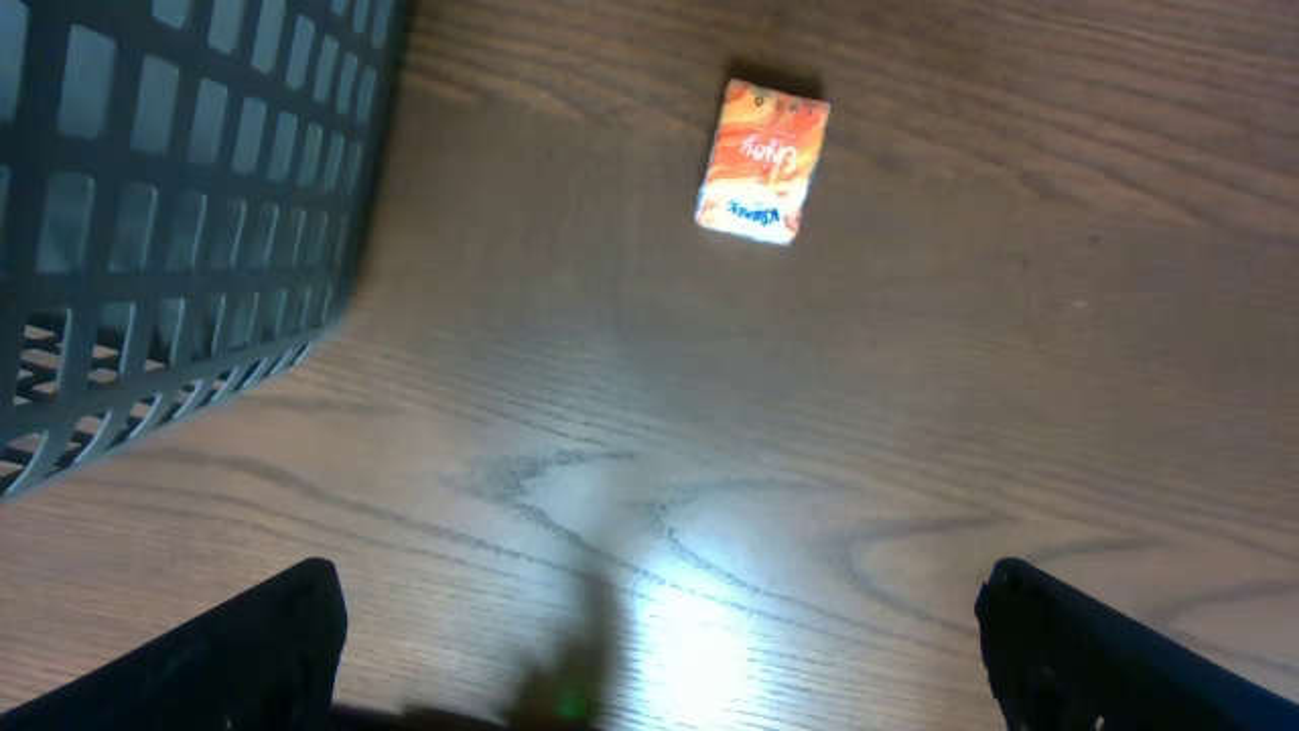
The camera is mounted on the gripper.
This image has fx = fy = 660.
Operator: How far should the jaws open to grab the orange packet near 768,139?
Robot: about 0.051 m
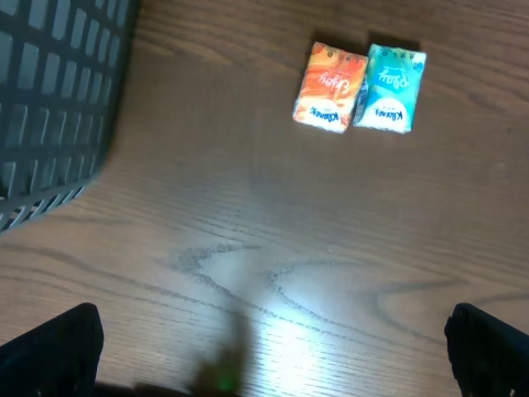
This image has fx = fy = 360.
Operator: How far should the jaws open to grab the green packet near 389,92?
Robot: about 0.050 m
